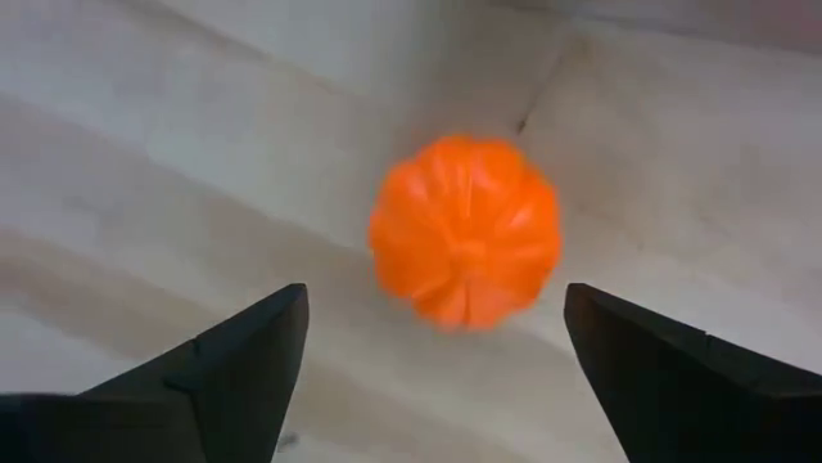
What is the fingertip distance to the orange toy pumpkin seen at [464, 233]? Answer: Close to 1.9 centimetres.
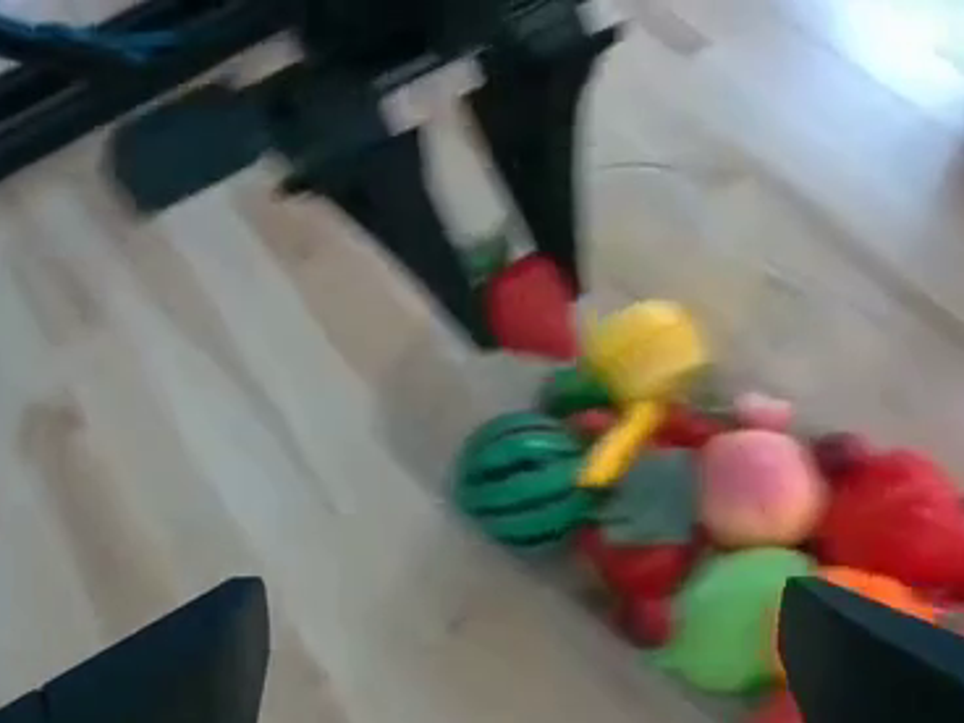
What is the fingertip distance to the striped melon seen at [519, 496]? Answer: Close to 24.2 centimetres.
